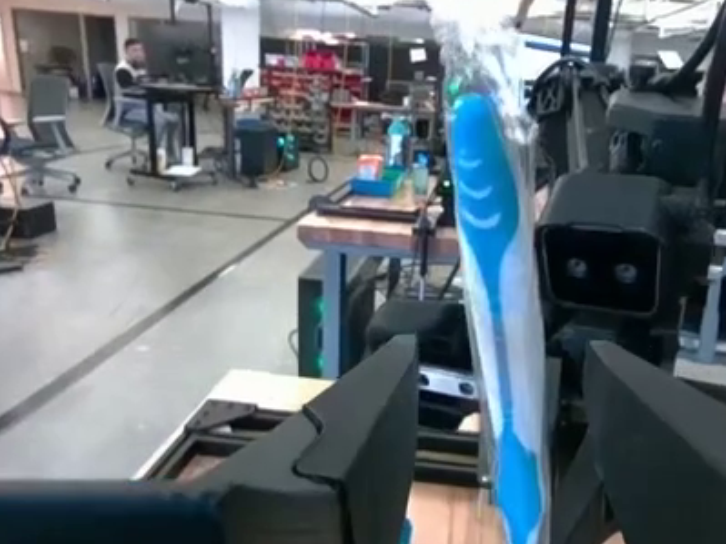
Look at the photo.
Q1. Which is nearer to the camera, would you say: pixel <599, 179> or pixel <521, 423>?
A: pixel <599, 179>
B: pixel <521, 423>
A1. B

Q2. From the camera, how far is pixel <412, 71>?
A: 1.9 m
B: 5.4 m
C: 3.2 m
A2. B

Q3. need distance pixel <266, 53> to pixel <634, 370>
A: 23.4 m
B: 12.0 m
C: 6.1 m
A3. C

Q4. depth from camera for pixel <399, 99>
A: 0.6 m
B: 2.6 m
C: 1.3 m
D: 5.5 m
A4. D

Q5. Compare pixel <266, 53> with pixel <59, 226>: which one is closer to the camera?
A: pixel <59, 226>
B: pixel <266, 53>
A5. A

